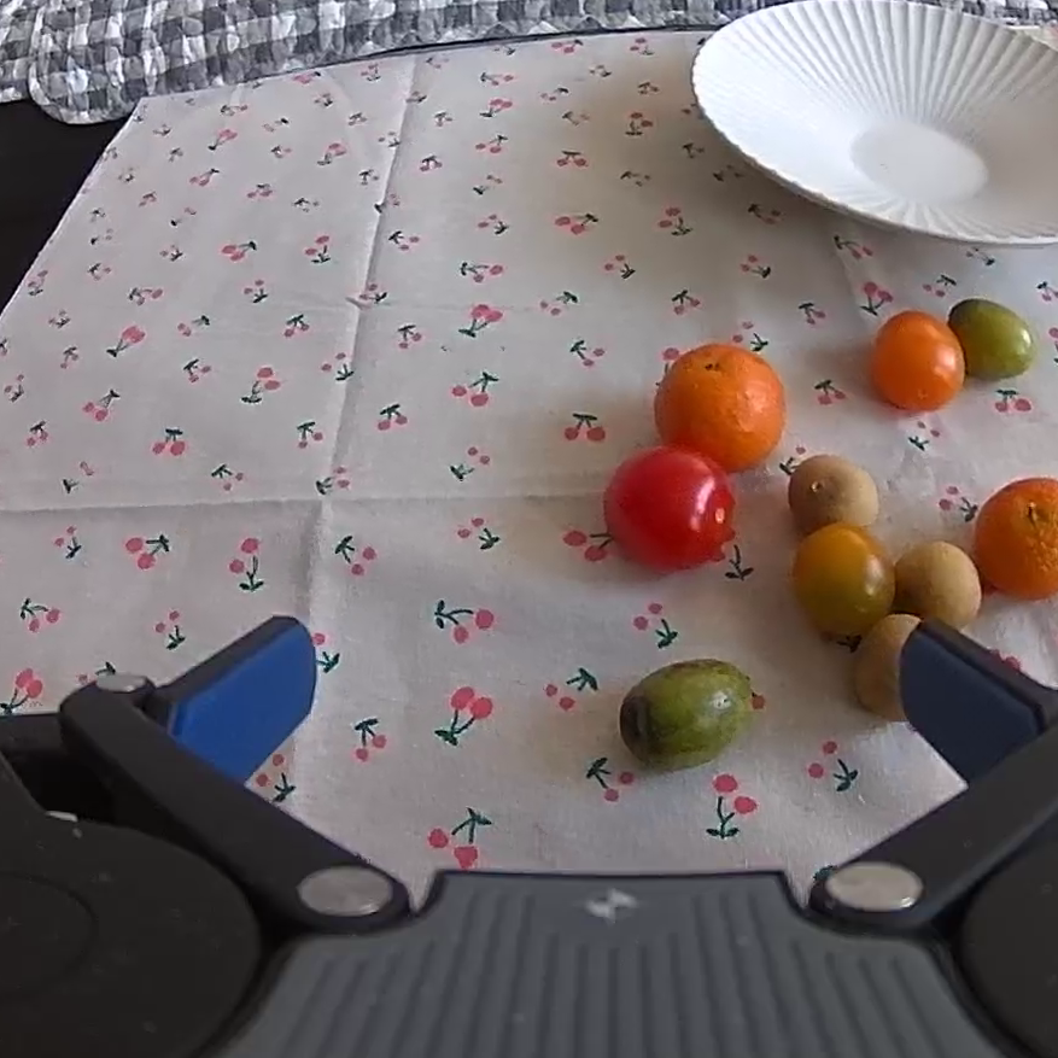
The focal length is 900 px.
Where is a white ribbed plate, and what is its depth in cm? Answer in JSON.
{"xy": [924, 118], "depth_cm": 41.2}
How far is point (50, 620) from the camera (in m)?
0.258
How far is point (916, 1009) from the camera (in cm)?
4.6
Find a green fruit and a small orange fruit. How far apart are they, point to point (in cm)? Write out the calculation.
Green fruit: at (683, 712), depth: about 21.8 cm
Small orange fruit: at (717, 402), depth: about 27.1 cm
Difference in the image plane: about 8.0 cm
Depth difference = 27.1 - 21.8 = 5.3 cm
Total distance = sqrt(difference in the image plane^2 + depth difference^2) = sqrt(8.0^2 + 5.3^2) = 9.6 cm
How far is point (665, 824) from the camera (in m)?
0.216
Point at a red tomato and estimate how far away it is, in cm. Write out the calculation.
Pixel: (670, 500)
Edges: (605, 508), (732, 508)
Apparent size = 732 - 605 = 127 px
Real size: about 3.7 cm
Depth = focal length * real size / apparent size = 900 * 3.7 / 127 = 26.2 cm
